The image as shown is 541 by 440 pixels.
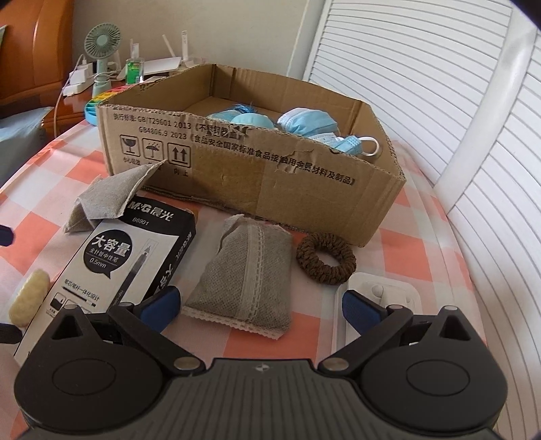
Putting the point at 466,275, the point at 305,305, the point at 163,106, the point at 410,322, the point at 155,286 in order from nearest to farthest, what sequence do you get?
1. the point at 410,322
2. the point at 155,286
3. the point at 305,305
4. the point at 466,275
5. the point at 163,106

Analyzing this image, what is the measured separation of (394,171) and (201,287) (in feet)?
0.527

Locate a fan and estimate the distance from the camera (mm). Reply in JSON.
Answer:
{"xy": [101, 47], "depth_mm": 414}

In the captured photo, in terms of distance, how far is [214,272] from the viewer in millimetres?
151

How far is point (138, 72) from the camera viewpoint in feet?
1.794

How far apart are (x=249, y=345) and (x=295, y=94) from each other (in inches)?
13.92

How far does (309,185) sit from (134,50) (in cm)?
69.6

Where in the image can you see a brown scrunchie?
(326, 257)

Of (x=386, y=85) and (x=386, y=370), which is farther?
(x=386, y=85)

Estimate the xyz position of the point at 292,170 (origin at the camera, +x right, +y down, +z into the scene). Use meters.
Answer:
(0.021, -0.042, 0.170)

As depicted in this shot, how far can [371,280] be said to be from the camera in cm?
17.0

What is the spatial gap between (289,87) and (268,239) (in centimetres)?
28.3

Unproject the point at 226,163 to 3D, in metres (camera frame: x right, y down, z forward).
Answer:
(-0.026, -0.050, 0.178)

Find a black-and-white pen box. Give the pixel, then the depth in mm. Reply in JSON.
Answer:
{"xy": [115, 267], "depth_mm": 134}

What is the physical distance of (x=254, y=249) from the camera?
6.58 inches

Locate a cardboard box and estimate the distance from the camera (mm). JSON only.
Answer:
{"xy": [304, 190], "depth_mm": 178}

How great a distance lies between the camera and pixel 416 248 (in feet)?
0.743

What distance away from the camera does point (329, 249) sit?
0.195 m

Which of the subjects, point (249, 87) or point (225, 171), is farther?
point (249, 87)

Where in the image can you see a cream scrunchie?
[29, 301]

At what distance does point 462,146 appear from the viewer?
276 millimetres

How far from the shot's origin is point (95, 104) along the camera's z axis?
12.27 inches
